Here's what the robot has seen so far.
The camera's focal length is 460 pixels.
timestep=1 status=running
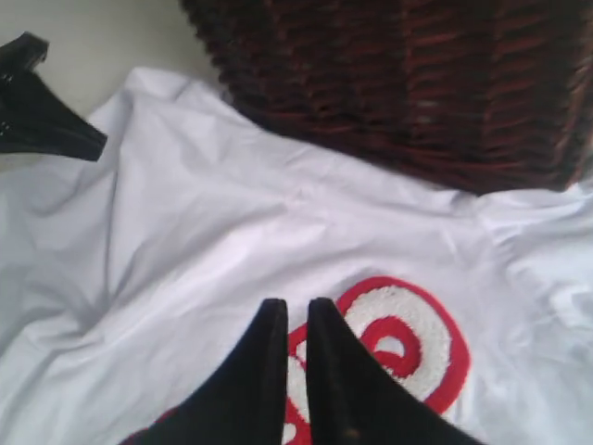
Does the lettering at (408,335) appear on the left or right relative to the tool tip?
right
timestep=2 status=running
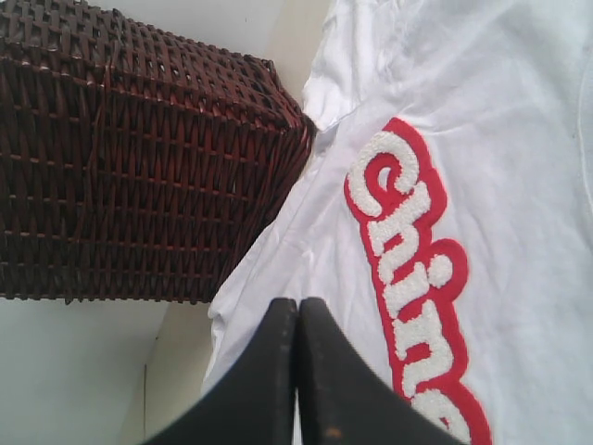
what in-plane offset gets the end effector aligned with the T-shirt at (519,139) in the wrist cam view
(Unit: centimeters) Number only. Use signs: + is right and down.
[12.0, -2.2]
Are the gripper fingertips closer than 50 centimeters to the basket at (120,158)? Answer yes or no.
yes
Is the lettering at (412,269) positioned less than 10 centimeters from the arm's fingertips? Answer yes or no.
no
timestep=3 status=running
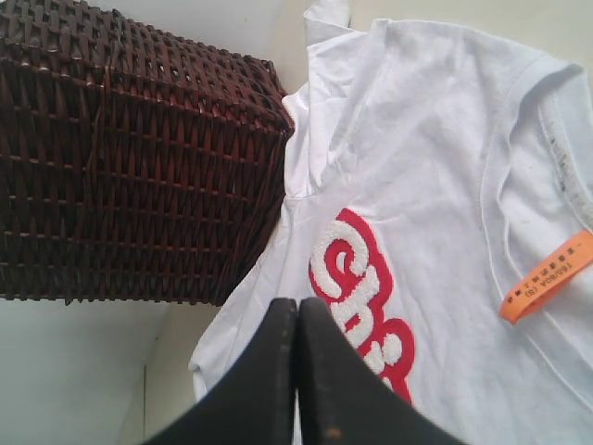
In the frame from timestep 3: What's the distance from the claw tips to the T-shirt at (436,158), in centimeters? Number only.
21.0
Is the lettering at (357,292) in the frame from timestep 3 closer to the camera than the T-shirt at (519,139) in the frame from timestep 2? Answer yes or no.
no
